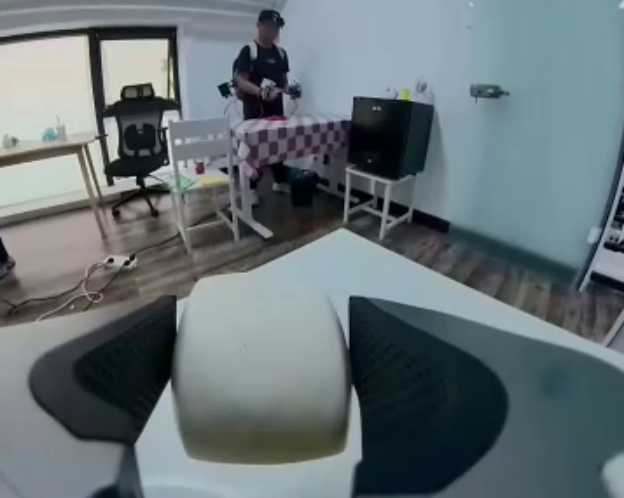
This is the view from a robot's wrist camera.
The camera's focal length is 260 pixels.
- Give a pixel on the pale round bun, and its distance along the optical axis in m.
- [263, 367], 0.08 m
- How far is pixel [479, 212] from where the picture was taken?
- 1.68 m
